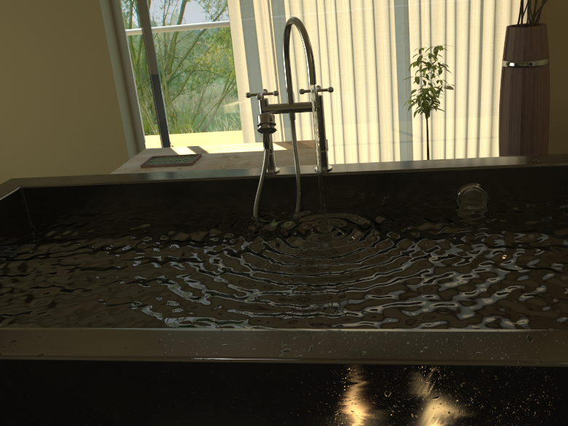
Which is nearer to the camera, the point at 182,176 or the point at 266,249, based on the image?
the point at 266,249

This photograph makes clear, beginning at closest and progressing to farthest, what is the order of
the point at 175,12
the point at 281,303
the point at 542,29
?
the point at 281,303
the point at 542,29
the point at 175,12

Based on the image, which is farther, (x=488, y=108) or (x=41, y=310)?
(x=488, y=108)

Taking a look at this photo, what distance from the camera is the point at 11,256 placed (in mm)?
1870

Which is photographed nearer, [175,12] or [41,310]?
[41,310]

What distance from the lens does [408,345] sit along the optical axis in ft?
3.36

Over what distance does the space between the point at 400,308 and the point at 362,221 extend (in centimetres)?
52

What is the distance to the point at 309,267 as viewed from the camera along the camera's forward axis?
1580 millimetres

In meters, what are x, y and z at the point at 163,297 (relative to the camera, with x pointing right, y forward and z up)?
(-0.28, 1.53, -0.20)

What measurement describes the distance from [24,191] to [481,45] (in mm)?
2733

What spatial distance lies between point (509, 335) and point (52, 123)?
13.3ft

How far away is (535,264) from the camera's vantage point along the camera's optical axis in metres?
1.49

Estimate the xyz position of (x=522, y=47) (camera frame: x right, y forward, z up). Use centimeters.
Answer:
(112, 304, 78)

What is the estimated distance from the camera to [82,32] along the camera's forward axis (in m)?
4.21

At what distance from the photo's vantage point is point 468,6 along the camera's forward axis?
3.71 meters

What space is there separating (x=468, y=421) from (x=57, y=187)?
1553 mm

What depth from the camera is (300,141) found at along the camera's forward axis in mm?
3738

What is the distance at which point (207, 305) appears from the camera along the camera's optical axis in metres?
1.46

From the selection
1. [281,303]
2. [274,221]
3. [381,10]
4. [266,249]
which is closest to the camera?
[281,303]

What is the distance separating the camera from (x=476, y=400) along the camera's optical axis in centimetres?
99

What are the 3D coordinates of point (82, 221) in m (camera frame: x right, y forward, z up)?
(-0.64, 2.09, -0.03)

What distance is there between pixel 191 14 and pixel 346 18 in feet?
3.43

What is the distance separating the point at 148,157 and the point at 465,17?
2.01 meters
